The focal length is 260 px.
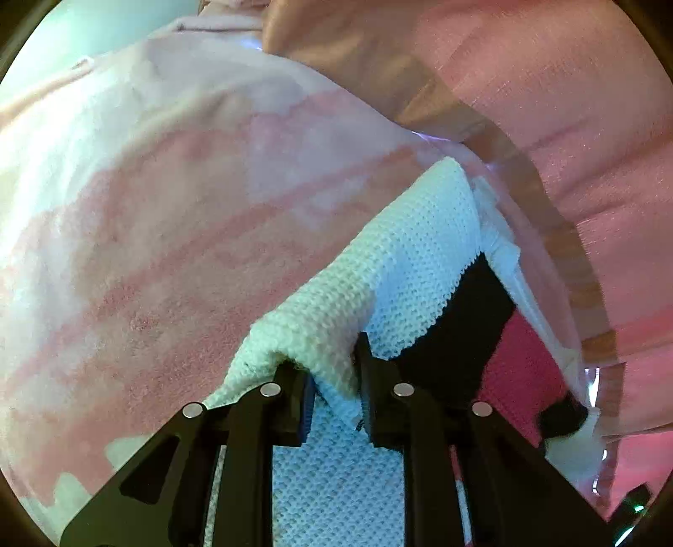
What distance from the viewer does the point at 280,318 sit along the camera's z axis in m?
0.10

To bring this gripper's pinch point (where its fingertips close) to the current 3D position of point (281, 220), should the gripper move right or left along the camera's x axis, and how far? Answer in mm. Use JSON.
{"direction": "left", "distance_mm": 28}

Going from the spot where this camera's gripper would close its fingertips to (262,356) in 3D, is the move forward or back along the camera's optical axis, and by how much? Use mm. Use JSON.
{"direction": "back", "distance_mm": 37}

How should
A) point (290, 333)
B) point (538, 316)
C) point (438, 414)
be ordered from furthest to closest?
point (538, 316) > point (290, 333) > point (438, 414)

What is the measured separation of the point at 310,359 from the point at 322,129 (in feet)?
0.53

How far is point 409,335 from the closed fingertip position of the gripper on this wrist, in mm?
45

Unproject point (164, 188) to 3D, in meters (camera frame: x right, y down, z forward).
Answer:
(-0.092, -0.046, 0.113)

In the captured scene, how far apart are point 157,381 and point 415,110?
285 millimetres

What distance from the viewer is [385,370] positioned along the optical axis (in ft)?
0.29

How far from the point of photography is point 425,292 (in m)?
0.15

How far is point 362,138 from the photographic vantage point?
0.18 metres

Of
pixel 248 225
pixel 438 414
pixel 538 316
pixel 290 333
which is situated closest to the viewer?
pixel 438 414

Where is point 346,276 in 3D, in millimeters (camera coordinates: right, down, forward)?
(5, 1, 119)

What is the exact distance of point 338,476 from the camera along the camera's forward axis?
106 millimetres

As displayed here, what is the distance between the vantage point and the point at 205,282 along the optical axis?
0.11 meters

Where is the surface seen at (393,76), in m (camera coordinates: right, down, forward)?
(0.056, -0.190, 0.191)

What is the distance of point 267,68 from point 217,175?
138 millimetres

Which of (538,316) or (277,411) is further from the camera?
(538,316)

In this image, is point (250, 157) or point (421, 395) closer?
point (421, 395)

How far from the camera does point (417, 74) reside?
184 millimetres

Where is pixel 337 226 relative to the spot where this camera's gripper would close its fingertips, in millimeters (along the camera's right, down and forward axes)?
(2, -62, 16)

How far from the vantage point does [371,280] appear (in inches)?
4.84

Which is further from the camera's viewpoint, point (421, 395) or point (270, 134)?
point (270, 134)

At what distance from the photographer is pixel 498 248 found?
22.0 centimetres

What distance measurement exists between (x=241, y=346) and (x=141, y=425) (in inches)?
2.39

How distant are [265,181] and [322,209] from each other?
3.7cm

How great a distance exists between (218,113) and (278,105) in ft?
0.16
